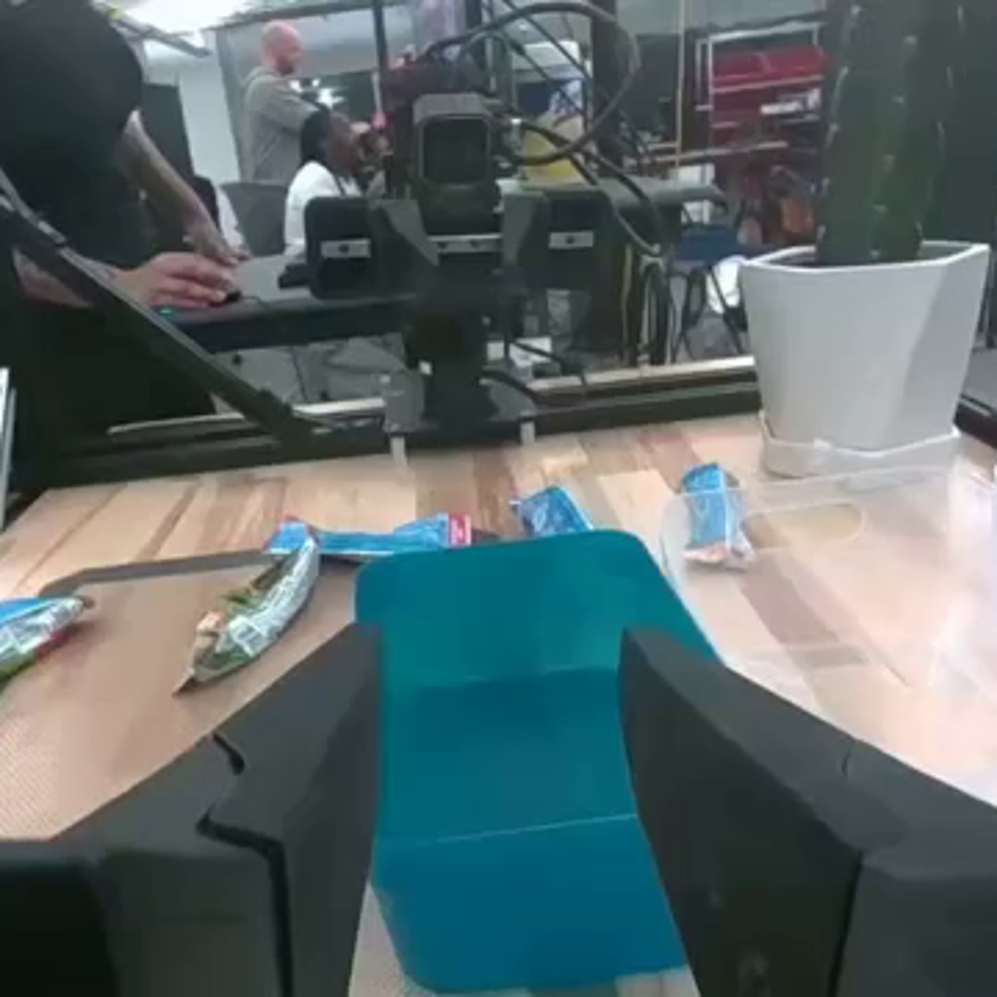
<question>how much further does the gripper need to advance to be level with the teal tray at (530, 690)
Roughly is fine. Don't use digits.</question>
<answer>twenty-six centimetres</answer>
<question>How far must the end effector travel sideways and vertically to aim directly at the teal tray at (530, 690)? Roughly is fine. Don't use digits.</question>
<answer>right four centimetres, down seventeen centimetres</answer>
